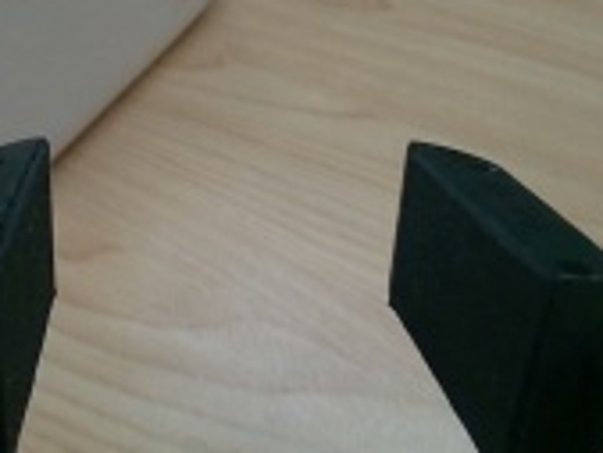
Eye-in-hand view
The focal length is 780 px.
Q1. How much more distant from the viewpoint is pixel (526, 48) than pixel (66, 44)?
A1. About 81 millimetres

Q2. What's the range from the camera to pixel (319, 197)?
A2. About 275 millimetres

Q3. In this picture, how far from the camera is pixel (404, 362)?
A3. About 241 millimetres

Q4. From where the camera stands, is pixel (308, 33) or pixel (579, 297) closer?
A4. Pixel (579, 297)

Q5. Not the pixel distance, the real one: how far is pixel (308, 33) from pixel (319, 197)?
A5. About 85 millimetres

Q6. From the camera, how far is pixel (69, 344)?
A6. About 239 millimetres

